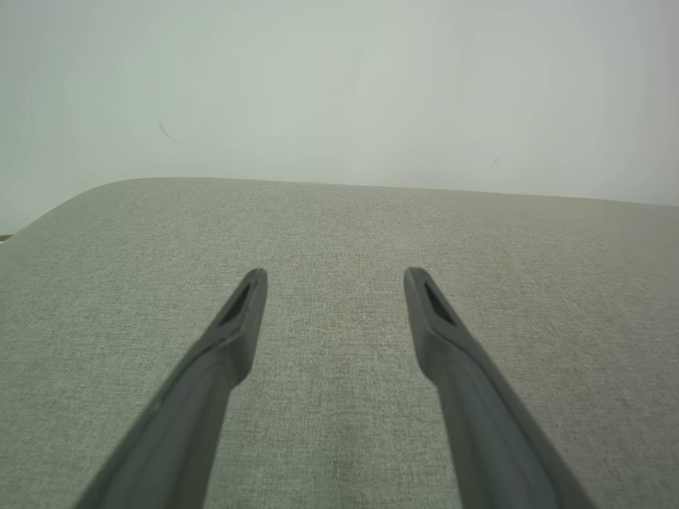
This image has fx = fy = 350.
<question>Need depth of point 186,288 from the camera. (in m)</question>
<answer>Looks like 0.242 m.</answer>
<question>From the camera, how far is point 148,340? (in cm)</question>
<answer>The depth is 20.5 cm.</answer>
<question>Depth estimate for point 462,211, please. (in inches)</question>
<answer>14.2 in.</answer>
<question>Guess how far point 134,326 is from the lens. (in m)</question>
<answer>Approximately 0.212 m.</answer>
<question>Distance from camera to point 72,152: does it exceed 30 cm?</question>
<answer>yep</answer>
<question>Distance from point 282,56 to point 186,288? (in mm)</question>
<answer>400 mm</answer>
